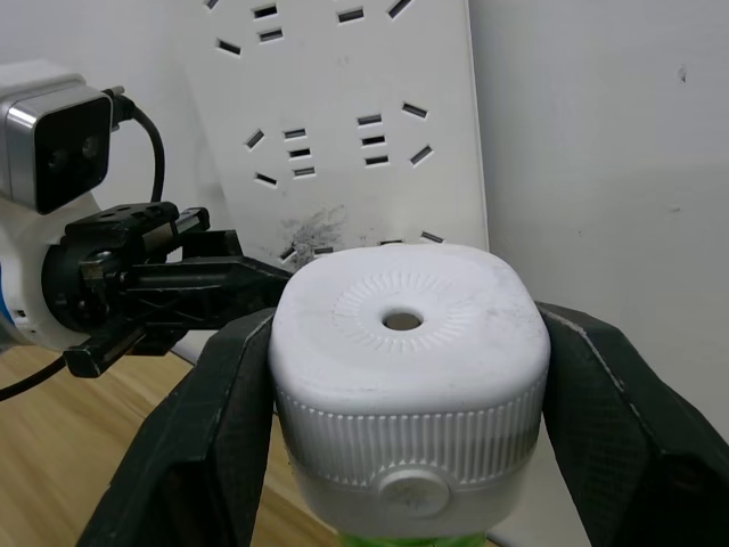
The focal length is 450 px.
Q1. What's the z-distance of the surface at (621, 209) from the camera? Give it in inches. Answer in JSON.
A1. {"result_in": 6.5}

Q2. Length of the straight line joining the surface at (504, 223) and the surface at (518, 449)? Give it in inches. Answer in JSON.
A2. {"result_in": 4.9}

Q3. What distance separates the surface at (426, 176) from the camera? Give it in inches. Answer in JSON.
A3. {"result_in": 6.3}

